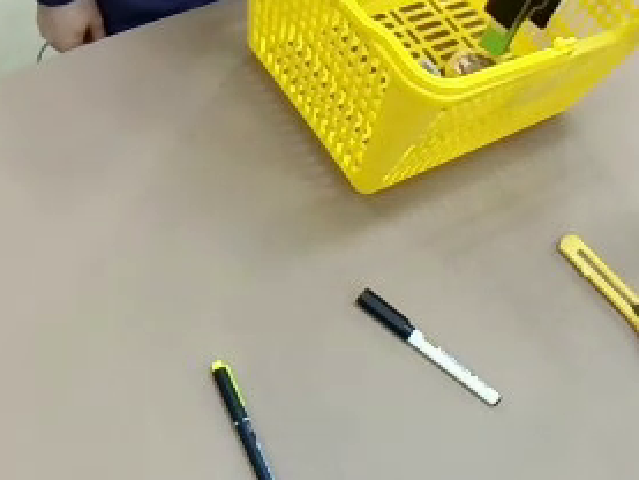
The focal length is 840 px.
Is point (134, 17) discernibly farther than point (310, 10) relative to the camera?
Yes

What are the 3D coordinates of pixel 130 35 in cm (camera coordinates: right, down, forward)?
(-16.7, -18.8, 73.3)

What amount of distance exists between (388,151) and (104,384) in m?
0.272

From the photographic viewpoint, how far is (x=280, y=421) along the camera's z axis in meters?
0.588

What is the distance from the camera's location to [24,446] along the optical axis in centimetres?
53.0

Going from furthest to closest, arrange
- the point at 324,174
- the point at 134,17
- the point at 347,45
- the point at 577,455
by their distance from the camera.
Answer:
1. the point at 134,17
2. the point at 324,174
3. the point at 577,455
4. the point at 347,45

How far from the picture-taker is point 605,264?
74.3 centimetres

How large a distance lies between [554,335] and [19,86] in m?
0.500

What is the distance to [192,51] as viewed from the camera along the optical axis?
740 mm

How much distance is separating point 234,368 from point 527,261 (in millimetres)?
282

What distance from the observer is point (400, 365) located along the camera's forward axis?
636 mm

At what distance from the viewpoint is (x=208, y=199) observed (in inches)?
26.20

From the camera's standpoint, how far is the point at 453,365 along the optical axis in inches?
25.23

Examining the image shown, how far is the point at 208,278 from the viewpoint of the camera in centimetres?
63.1

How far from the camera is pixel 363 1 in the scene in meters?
0.809

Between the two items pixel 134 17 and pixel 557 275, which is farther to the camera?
pixel 134 17

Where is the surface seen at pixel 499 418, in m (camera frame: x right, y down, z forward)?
(0.143, 0.137, 0.636)

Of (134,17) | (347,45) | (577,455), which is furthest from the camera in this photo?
(134,17)

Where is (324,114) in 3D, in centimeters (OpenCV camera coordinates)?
(0.5, -10.2, 67.3)

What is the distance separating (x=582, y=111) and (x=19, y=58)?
1.372m

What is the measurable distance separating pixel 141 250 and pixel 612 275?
16.29 inches

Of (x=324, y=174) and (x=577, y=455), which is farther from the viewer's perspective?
(x=324, y=174)

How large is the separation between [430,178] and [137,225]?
26.2 centimetres
